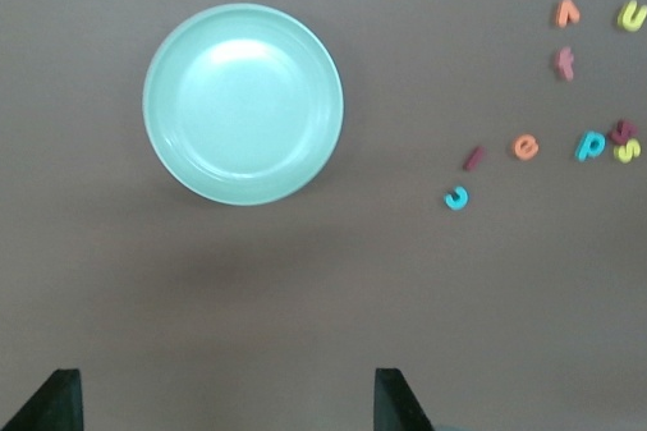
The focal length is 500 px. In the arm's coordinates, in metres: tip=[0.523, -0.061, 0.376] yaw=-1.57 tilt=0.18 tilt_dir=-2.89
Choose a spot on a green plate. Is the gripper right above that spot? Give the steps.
Green plate: pixel (244, 91)
Spot straight below the gripper: (234, 160)
Offset right in the picture ≈ 0.012 m
Offset up in the picture ≈ 0.071 m
Picture right, in the arm's axes = (cos(yaw), sin(yaw)) = (cos(-1.57), sin(-1.57)) = (0.001, -1.000)
Picture up, in the arm's axes = (-sin(yaw), cos(yaw)) = (1.000, 0.001)
Move = offset right × picture right + offset up × picture up = 0.012 × (0.001, -1.000) + 0.071 × (1.000, 0.001) = (0.071, -0.012) m
Target = tip + move = (0.523, -0.061) + (0.071, -0.012) = (0.594, -0.073) m
Distance to move = √(0.071² + (-0.012)²) = 0.072 m
Lined up (within 0.02 m)? 0.072 ≥ 0.02, so no
